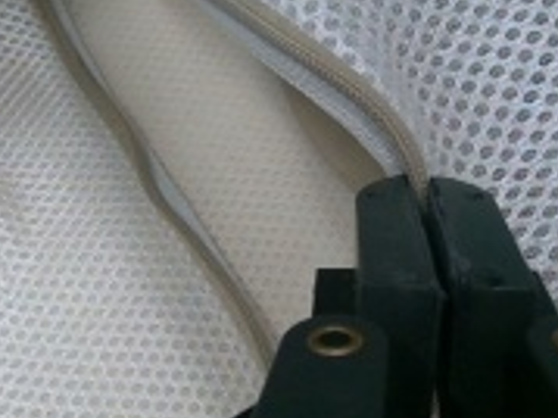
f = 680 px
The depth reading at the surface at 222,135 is 21.9 cm.
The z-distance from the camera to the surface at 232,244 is 20.2 cm.
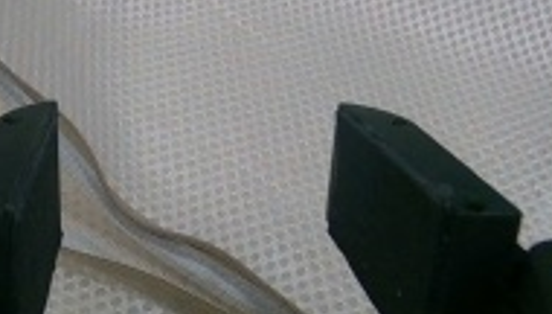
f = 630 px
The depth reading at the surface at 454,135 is 22.0 cm.
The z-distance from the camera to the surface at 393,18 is 24.4 cm.
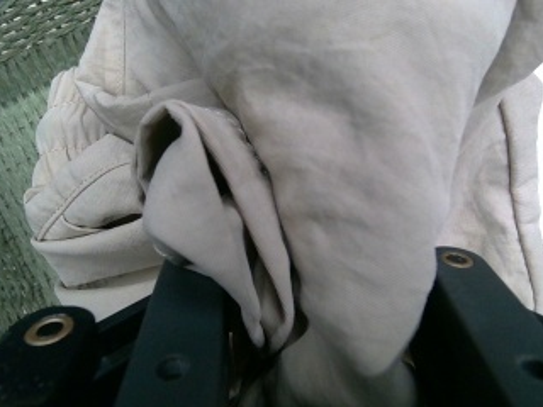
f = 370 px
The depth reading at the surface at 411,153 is 6.2 cm.
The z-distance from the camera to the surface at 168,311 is 6.5 cm.
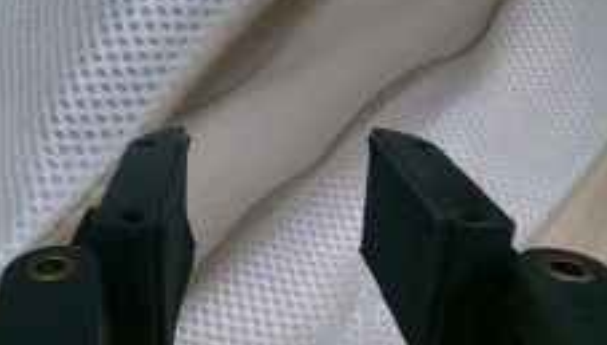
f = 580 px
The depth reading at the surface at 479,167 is 23.5 cm.
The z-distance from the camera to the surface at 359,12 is 27.7 cm.
